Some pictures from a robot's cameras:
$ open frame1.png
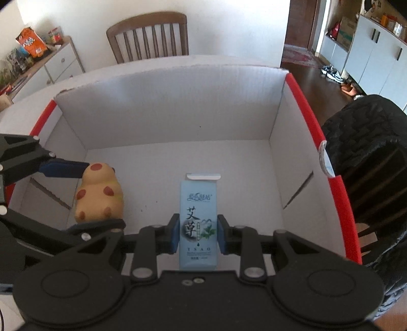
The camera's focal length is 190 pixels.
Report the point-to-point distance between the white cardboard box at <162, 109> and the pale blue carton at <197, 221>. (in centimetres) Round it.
~14 cm.
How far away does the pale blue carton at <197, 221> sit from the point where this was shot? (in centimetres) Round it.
~13 cm.
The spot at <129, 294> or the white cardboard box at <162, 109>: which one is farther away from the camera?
The white cardboard box at <162, 109>.
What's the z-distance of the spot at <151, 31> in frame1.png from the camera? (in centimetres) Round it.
~80 cm.
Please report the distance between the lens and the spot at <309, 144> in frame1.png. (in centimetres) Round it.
~13 cm.
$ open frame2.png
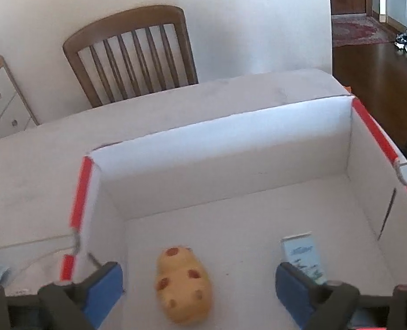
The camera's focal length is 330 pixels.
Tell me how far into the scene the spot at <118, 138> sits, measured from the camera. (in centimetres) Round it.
~52 cm.
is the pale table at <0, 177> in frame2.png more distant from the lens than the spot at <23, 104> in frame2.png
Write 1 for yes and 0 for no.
0
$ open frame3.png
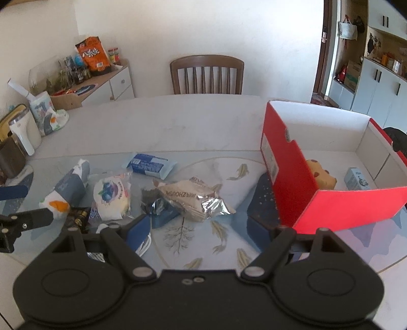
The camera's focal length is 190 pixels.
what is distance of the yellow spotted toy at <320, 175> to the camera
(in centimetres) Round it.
~25 cm.
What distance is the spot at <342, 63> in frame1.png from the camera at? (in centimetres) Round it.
~151 cm.
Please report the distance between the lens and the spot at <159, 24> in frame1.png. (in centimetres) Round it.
~76 cm.
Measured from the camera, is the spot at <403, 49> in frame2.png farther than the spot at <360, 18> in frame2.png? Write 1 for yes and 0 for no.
0
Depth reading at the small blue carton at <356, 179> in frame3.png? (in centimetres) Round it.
~26 cm.
